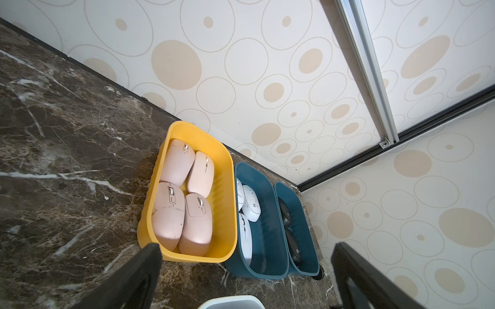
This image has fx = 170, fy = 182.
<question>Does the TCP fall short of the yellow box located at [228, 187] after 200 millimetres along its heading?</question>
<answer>Yes.</answer>
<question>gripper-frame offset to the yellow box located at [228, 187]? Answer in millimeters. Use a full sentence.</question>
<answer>You'd move 39 millimetres to the left, 148 millimetres down and 253 millimetres forward.</answer>
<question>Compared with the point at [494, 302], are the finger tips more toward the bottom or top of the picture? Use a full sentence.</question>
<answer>The finger tips are closer to the top edge than the point at [494, 302].</answer>
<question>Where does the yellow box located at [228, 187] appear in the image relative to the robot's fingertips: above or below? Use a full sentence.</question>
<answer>The yellow box located at [228, 187] appears above the robot's fingertips in the image.</answer>
